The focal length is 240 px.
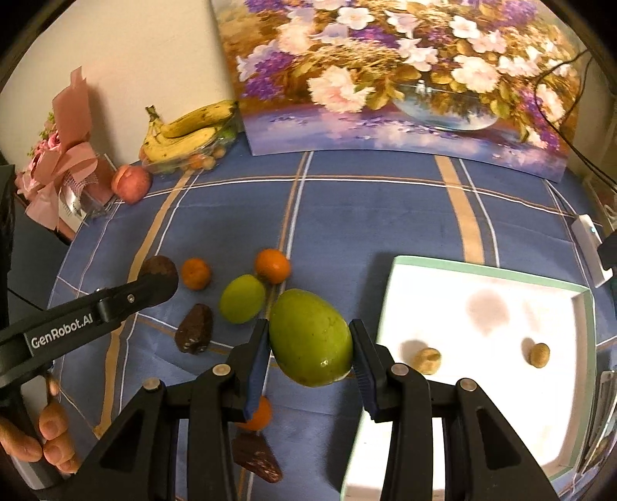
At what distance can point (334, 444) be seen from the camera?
0.16 meters

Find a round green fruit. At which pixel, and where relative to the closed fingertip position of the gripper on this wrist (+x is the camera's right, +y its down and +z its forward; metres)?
(241, 298), offset (-0.060, -0.006, 0.076)

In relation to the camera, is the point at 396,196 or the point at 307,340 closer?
the point at 307,340

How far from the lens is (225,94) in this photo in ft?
1.11

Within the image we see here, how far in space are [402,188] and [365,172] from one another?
5.5 cm

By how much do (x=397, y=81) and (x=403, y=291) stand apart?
26.6 cm

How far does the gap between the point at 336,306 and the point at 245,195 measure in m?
0.20

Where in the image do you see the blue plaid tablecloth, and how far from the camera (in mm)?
(366, 215), 256 mm

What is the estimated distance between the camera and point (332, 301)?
0.22 meters

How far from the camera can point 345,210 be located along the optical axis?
26.4cm

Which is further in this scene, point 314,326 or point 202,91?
point 202,91

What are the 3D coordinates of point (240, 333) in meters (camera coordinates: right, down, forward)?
(-0.066, 0.068, 0.221)

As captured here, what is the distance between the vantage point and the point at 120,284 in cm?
28.0

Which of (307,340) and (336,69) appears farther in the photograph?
(336,69)

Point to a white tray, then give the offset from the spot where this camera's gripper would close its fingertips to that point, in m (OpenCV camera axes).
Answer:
[481,277], offset (0.170, -0.024, 0.057)

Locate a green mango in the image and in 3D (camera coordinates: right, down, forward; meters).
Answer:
(311, 337), at (0.002, 0.029, 0.092)

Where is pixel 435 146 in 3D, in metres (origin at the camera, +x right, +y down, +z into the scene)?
(0.190, -0.175, 0.281)

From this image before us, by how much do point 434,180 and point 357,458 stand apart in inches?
12.75

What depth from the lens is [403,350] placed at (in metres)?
0.19

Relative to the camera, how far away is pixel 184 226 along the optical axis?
30.3 centimetres

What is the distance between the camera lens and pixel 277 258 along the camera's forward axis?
0.22m
